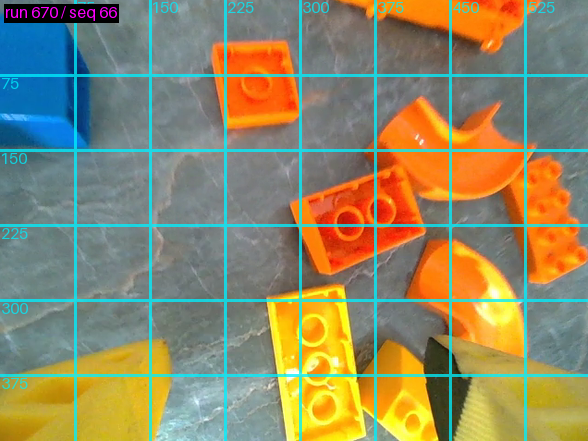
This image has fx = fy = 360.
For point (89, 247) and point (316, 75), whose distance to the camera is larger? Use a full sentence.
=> Of point (89, 247) and point (316, 75), the one with the larger depth is point (316, 75).
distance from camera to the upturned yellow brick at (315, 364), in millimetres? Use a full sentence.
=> The upturned yellow brick at (315, 364) lies at roughly 149 mm from the camera.
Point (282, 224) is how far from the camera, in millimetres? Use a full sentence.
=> The z-distance from the camera to point (282, 224) is 161 mm.
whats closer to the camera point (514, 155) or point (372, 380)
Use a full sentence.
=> Of point (372, 380) and point (514, 155), the one nearer the lens is point (372, 380).
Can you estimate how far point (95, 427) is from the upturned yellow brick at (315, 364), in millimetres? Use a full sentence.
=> Taking depth into account, the upturned yellow brick at (315, 364) and point (95, 427) are 100 mm apart.
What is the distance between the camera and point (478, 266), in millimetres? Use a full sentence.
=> Looking through the camera, point (478, 266) is about 171 mm away.
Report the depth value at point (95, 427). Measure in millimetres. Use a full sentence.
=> Point (95, 427) lies at roughly 63 mm from the camera.
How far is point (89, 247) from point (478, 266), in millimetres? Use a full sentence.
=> The segment joining point (89, 247) and point (478, 266) has a length of 168 mm.
